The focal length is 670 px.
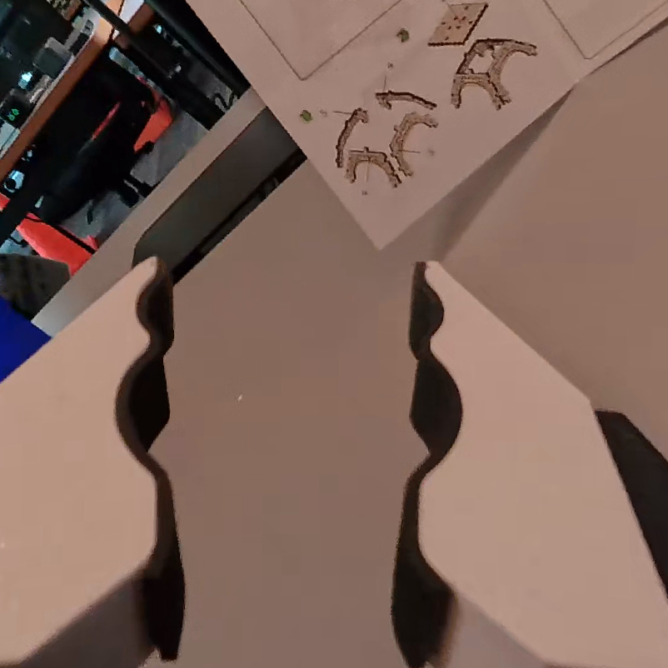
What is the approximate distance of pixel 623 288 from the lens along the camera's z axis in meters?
0.177

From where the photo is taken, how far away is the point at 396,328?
0.763 feet

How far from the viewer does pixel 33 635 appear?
0.205ft

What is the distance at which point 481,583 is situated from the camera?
0.234 feet

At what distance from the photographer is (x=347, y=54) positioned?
21.7cm

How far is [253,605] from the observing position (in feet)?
0.683

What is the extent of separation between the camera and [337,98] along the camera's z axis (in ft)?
0.715

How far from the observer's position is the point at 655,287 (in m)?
0.172

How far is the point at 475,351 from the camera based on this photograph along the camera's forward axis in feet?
0.352
